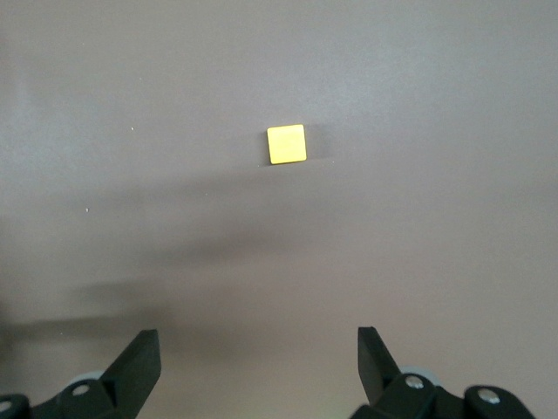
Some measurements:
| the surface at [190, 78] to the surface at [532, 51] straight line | 0.49m. |
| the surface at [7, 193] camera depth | 0.54m. |
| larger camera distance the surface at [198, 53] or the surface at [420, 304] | The surface at [420, 304]. |
